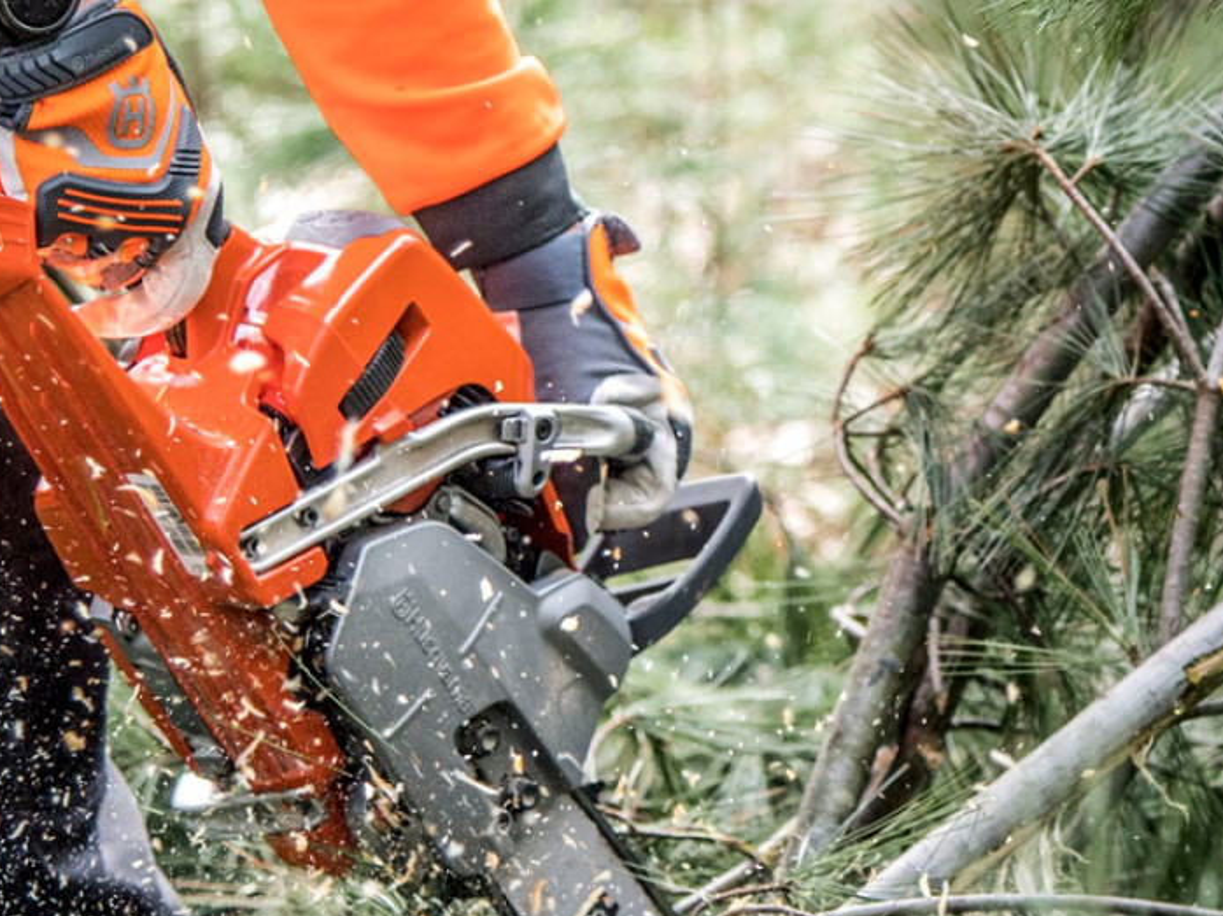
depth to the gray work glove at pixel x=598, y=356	1.41m
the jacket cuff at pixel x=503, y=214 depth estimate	1.39m
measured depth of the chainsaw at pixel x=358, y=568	1.29m
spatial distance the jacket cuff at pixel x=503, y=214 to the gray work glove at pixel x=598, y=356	0.09m
